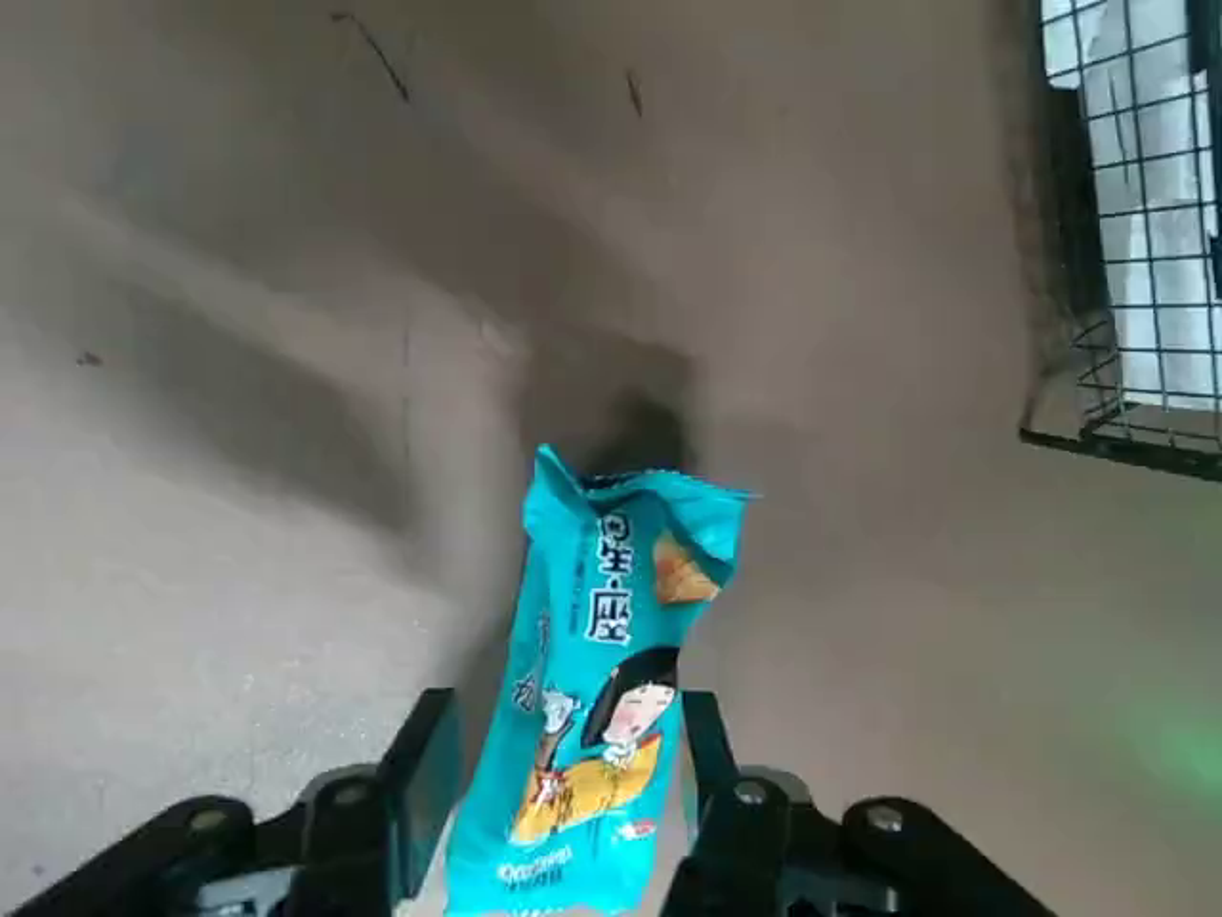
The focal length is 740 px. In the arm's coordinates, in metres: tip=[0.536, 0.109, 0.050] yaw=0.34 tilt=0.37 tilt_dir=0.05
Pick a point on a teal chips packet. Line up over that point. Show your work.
Teal chips packet: pixel (594, 669)
Spot straight below the gripper: (566, 709)
Offset right in the picture ≈ 0.006 m
Offset up in the picture ≈ 0.008 m
Picture right, in the arm's axes = (cos(yaw), sin(yaw)) = (cos(0.34), sin(0.34)) = (0.943, 0.333)
Picture up, in the arm's axes = (-sin(yaw), cos(yaw)) = (-0.333, 0.943)
Move = offset right × picture right + offset up × picture up = 0.006 × (0.943, 0.333) + 0.008 × (-0.333, 0.943) = (0.003, 0.010) m
New position = tip + move = (0.536, 0.109) + (0.003, 0.010) = (0.539, 0.119) m
Distance to move = √(0.003² + 0.010²) = 0.010 m
Lined up already (within 0.02 m)? 0.010 < 0.02, so yes
